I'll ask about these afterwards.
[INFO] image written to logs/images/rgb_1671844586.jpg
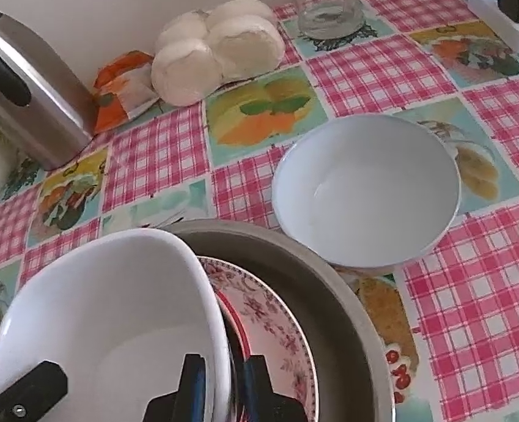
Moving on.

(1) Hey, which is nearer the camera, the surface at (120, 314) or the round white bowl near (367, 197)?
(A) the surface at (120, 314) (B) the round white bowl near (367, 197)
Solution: (A)
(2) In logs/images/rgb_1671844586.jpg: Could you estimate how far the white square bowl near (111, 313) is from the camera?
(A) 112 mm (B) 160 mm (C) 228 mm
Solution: (B)
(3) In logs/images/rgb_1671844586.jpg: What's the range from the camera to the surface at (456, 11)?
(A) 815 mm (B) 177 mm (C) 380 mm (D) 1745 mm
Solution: (C)
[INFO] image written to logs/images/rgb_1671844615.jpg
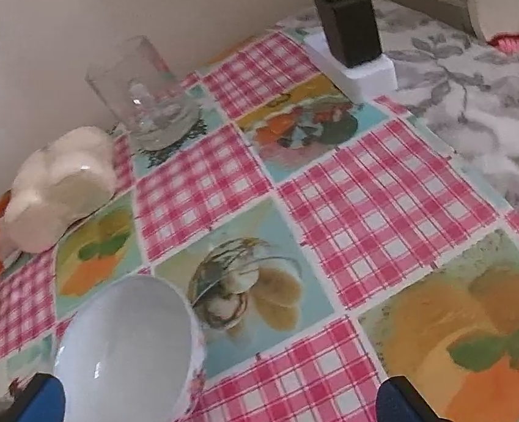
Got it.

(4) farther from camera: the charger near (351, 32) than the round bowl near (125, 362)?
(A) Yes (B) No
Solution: (A)
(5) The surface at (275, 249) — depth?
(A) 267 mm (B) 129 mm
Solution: (A)
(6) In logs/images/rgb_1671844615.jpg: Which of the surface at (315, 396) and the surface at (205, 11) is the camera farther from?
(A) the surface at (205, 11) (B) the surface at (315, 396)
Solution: (A)
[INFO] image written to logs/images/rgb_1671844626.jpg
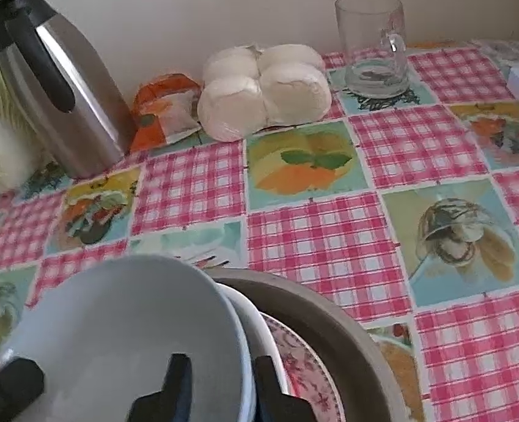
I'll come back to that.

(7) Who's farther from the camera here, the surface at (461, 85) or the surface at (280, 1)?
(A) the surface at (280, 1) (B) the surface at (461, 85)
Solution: (A)
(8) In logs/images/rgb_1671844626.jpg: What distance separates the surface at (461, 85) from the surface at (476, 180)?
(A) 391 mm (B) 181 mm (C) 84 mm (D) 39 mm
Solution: (B)
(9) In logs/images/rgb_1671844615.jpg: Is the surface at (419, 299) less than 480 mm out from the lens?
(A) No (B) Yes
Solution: (B)
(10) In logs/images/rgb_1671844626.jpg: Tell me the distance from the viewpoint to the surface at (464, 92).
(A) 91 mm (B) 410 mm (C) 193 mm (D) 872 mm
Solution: (B)
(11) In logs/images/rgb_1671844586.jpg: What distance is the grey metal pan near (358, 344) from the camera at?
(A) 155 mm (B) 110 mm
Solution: (A)
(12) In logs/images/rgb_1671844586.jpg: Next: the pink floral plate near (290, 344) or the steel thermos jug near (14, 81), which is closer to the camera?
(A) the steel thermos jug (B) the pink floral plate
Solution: (B)
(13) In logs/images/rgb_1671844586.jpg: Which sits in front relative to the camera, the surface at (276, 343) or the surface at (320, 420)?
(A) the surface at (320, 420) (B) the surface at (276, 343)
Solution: (A)
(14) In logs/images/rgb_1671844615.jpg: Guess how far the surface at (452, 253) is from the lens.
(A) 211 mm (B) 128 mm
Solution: (A)
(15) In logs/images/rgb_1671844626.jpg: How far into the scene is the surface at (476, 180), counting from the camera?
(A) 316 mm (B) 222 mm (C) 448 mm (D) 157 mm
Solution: (A)
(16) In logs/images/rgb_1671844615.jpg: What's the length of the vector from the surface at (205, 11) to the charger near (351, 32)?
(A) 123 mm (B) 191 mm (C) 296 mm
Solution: (C)
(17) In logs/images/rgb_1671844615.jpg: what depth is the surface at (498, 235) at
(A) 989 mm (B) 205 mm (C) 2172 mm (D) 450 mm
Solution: (B)
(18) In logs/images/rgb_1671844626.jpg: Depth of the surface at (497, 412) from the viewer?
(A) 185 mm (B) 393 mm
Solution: (A)
